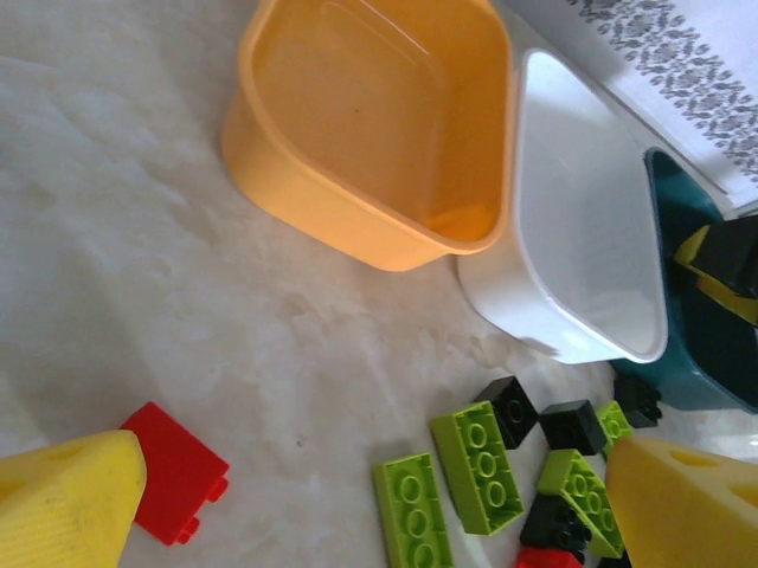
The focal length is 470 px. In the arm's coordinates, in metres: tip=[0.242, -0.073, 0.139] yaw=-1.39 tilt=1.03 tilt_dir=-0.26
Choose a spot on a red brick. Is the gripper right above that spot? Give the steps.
Red brick: at (178, 473)
Where the gripper would land: (212, 476)
Error right in the picture ≈ -0.011 m
Error up in the picture ≈ 0.000 m
Picture right, in the arm's axes = (cos(yaw), sin(yaw)) = (cos(-1.39), sin(-1.39)) = (0.180, -0.984)
Picture up, in the arm's axes = (-sin(yaw), cos(yaw)) = (0.984, 0.180)
Move = error right · picture right + error up · picture up = -0.011 · (0.180, -0.984) + 0.000 · (0.984, 0.180) = (-0.002, 0.011) m
New position = tip + move = (0.242, -0.073) + (-0.002, 0.011) = (0.240, -0.062) m
Length of the move = √((-0.002)² + 0.011²) = 0.011 m
Lined up (within 0.02 m)? 0.011 < 0.02, so yes
